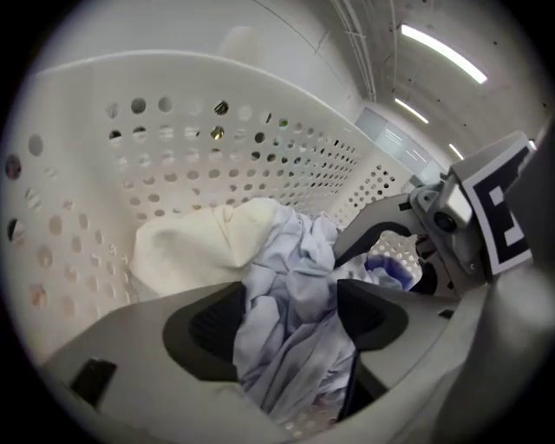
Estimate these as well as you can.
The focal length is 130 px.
nearer item, point 373,133 vs point 342,100: point 342,100
point 362,115 distance from lens: 3.91 m
3D distance between point 342,100 and point 379,120: 2.18 m
point 389,115 z-depth: 3.31 m
point 367,110 depth value: 3.71 m
line length point 367,110 to point 389,115: 0.89 m
point 379,120 distance from lens: 3.64 m
